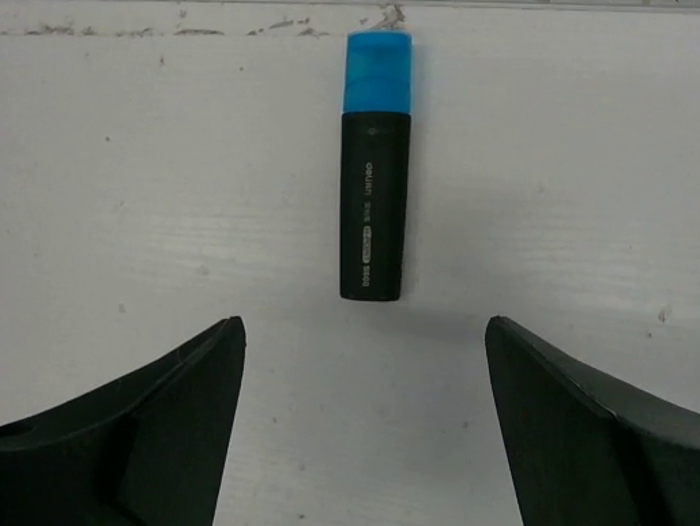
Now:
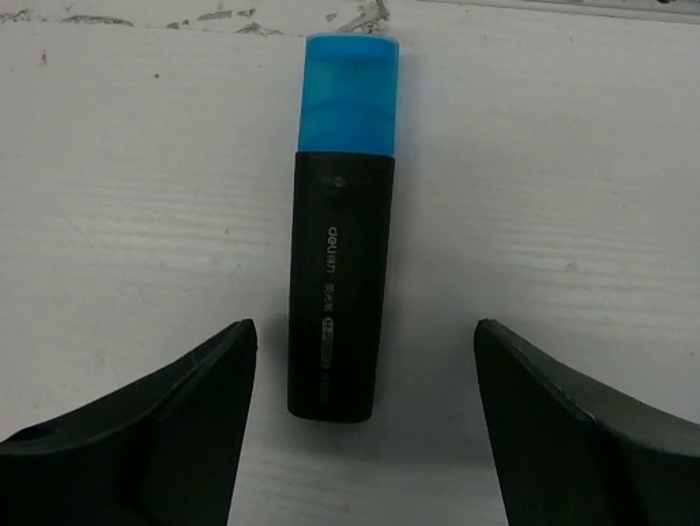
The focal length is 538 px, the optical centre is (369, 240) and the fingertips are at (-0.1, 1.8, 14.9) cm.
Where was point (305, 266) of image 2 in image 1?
[350, 191]
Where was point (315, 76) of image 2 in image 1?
[354, 61]
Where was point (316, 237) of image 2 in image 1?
[357, 171]
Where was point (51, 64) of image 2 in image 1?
[166, 65]
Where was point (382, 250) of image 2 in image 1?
[403, 179]
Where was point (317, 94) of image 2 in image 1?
[356, 73]
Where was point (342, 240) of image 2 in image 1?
[376, 172]
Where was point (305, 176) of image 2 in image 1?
[349, 129]
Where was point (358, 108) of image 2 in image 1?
[384, 80]
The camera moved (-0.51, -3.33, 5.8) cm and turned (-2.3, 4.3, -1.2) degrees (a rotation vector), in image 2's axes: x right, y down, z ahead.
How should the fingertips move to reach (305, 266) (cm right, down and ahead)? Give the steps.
Same point in image 1: (350, 191)
Lens distortion: small
With the camera's turn undone = (350, 191) rotated by (2.3, -4.3, 1.2) degrees = (310, 168)
Parallax in y = 168 - 266 = -98 px
Pixels from centre = 168 - 240 = -72 px
Depth = (focal length · move down - pixels from centre · move ahead) / parallax = (538 · (-3.33) - (-72) · 5.8) / (-98) = (-1791.54 - (-417.6)) / (-98) = -1373.94 / (-98) = 14.0 cm
Right of the camera = (x - centre x) · depth / focal length = (305 - 369) · 14.0 / 538 = -1.7 cm
Down from the camera = (y - centre y) · depth / focal length = (266 - 240) · 14.0 / 538 = 0.7 cm
From the fingertips = (right, down, depth) - fingertips = (-1.7, 0.7, 14.0) - (-0.1, 1.8, 14.9) = (-1.6, -1.1, -0.9) cm
Is that point where the fingertips would close? maybe
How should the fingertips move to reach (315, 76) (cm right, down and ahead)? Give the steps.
Same point in image 1: (354, 61)
Lens distortion: small
With the camera's turn undone = (354, 61) rotated by (2.3, -4.3, 1.2) degrees = (317, 35)
Parallax in y = 35 - 76 = -41 px
Pixels from centre = 35 - 240 = -205 px
Depth = (focal length · move down - pixels from centre · move ahead) / parallax = (538 · (-3.33) - (-205) · 5.8) / (-41) = (-1791.54 - (-1189)) / (-41) = -602.54 / (-41) = 14.7 cm
Right of the camera = (x - centre x) · depth / focal length = (315 - 369) · 14.7 / 538 = -1.5 cm
Down from the camera = (y - centre y) · depth / focal length = (76 - 240) · 14.7 / 538 = -4.5 cm
From the fingertips = (right, down, depth) - fingertips = (-1.5, -4.5, 14.7) - (-0.1, 1.8, 14.9) = (-1.4, -6.3, -0.2) cm
Is that point where the fingertips would close? no
